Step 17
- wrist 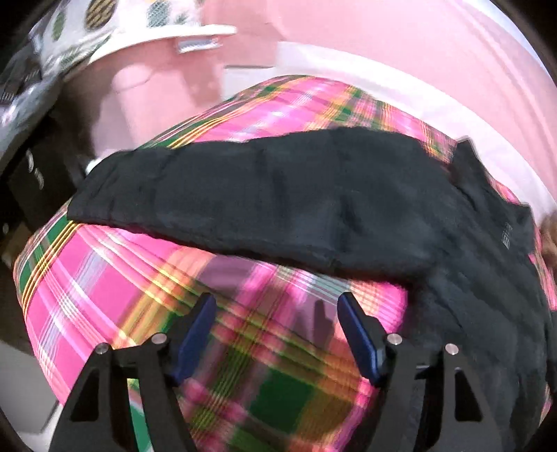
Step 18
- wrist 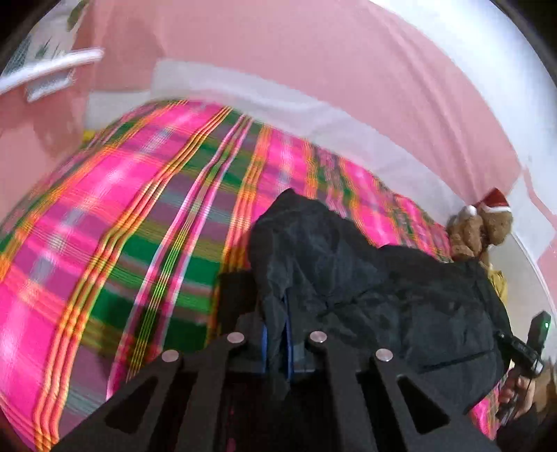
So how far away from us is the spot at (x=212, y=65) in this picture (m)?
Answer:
0.486
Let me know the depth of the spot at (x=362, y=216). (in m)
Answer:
0.481
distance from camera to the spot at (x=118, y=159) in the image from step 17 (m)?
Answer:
0.178
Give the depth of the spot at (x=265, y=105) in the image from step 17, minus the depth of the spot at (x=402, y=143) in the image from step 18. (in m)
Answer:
-0.250
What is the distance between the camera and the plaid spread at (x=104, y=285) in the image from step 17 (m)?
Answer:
0.122
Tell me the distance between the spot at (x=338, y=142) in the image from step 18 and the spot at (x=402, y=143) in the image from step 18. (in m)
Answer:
0.244
